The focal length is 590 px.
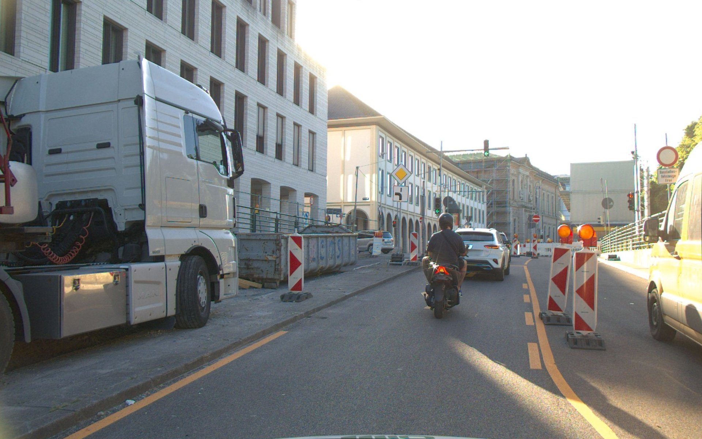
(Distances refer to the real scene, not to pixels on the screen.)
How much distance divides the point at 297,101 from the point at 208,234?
30661mm

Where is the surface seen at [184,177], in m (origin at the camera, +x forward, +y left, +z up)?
(7.99, 2.33, 0.49)

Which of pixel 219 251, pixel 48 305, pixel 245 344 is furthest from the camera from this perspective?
pixel 219 251

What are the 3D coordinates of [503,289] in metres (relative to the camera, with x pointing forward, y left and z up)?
(14.59, -3.63, -1.72)

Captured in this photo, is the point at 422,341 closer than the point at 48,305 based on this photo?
No

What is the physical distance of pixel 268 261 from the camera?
14.6 m

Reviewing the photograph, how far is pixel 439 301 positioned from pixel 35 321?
5.83m

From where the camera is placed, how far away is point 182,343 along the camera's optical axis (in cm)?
703

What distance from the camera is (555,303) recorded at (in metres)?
9.59

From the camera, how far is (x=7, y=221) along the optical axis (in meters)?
5.74

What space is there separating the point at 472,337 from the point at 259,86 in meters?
26.8

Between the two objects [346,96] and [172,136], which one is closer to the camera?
[172,136]

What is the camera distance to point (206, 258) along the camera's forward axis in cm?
859

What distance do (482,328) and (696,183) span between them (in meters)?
3.46

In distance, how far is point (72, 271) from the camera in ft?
21.7

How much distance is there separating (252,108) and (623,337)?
2617cm

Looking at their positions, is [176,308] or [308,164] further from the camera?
[308,164]

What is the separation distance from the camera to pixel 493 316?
394 inches

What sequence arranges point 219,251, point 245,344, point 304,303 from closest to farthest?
point 245,344
point 219,251
point 304,303

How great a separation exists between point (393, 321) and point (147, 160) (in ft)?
14.6

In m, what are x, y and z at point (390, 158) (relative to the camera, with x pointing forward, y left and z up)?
(58.09, -3.34, 5.41)

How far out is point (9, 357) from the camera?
5027 millimetres

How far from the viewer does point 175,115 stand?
26.1 ft
